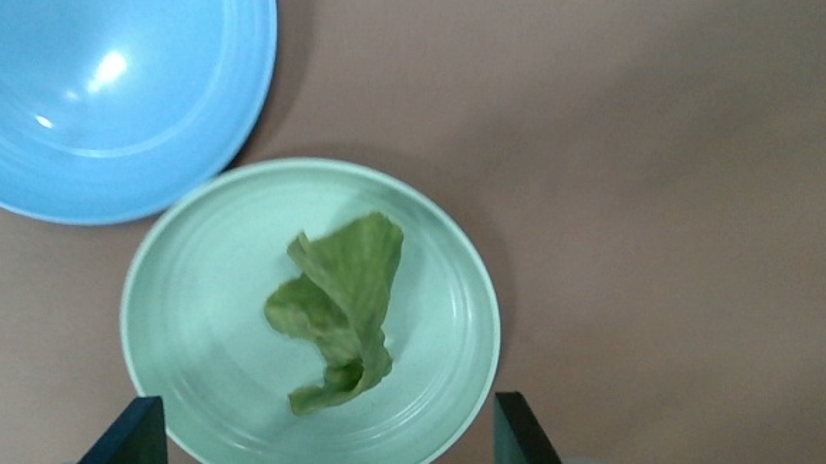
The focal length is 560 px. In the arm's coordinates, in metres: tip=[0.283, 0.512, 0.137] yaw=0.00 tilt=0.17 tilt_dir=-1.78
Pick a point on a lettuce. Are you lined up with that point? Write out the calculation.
Lettuce: at (336, 313)
Where the gripper would land: (349, 273)
Offset right in the image ≈ -0.007 m
Offset up in the image ≈ -0.023 m
Image right, in the arm's axes = (cos(yaw), sin(yaw)) = (cos(0.00), sin(0.00)) = (1.000, 0.000)
Image up, in the arm's axes = (-sin(yaw), cos(yaw)) = (0.000, 1.000)
Move = offset right × image right + offset up × image up = -0.007 × (1.000, 0.000) + (-0.023) × (0.000, 1.000) = (-0.007, -0.023) m
Target = tip + move = (0.283, 0.512) + (-0.007, -0.023) = (0.276, 0.489) m
Length of the move = √((-0.007)² + (-0.023)²) = 0.024 m
Lined up (within 0.02 m)? 0.024 ≥ 0.02, so no
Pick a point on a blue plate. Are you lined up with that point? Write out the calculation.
Blue plate: at (77, 23)
Where the gripper would land: (349, 273)
Offset right in the image ≈ -0.126 m
Offset up in the image ≈ 0.110 m
Image right, in the arm's axes = (cos(yaw), sin(yaw)) = (cos(0.00), sin(0.00)) = (1.000, 0.000)
Image up, in the arm's axes = (-sin(yaw), cos(yaw)) = (0.000, 1.000)
Move = offset right × image right + offset up × image up = -0.126 × (1.000, 0.000) + 0.110 × (0.000, 1.000) = (-0.126, 0.110) m
Target = tip + move = (0.283, 0.512) + (-0.126, 0.110) = (0.157, 0.622) m
Length of the move = √((-0.126)² + 0.110²) = 0.167 m
Lined up (within 0.02 m)? 0.167 ≥ 0.02, so no
